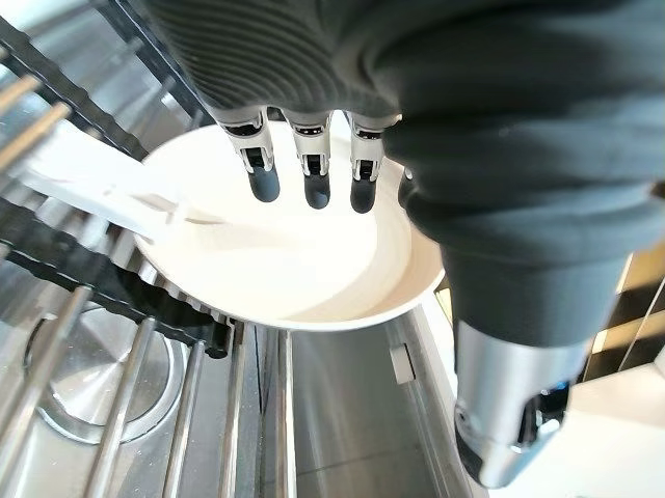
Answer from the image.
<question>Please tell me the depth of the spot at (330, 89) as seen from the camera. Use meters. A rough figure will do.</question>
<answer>Depth: 0.07 m.</answer>
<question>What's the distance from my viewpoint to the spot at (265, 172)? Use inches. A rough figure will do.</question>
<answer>It's roughly 6 in from the lens.</answer>
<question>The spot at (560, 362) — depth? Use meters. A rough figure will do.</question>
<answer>About 0.06 m from the camera.</answer>
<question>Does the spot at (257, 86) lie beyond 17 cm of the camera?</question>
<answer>no</answer>
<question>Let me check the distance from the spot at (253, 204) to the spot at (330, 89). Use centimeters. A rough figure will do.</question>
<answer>That's roughly 16 cm.</answer>
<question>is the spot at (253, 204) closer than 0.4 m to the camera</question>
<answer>yes</answer>
